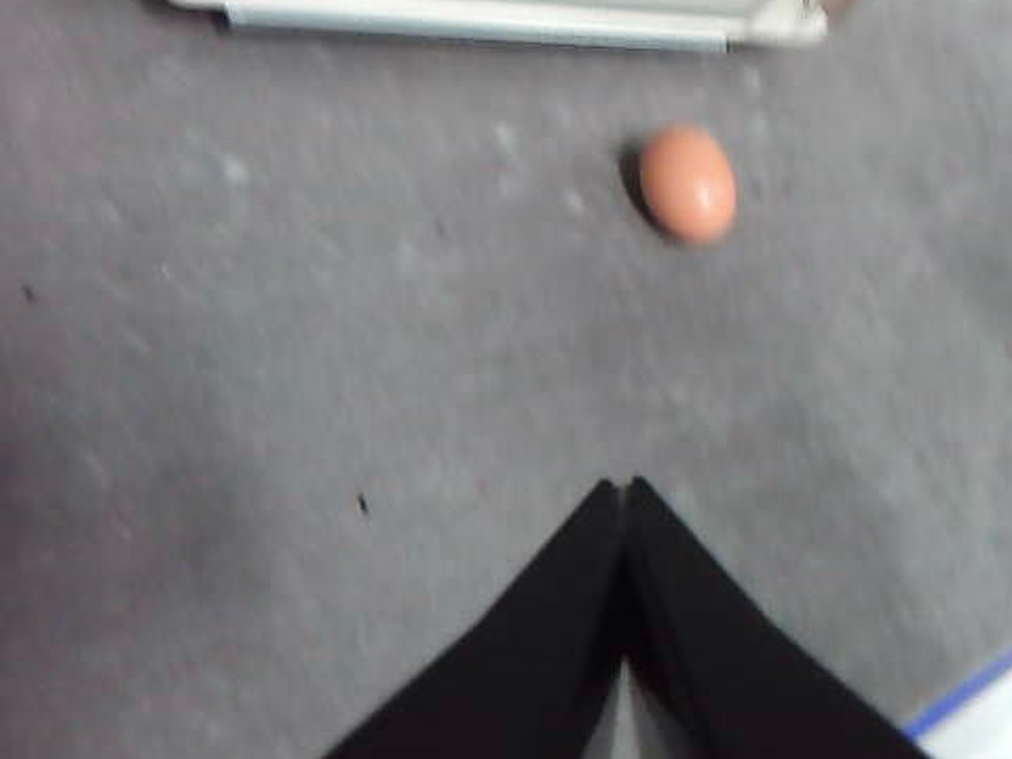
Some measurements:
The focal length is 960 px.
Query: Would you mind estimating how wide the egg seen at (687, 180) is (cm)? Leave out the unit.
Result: 4.4
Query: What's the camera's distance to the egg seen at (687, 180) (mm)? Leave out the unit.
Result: 446
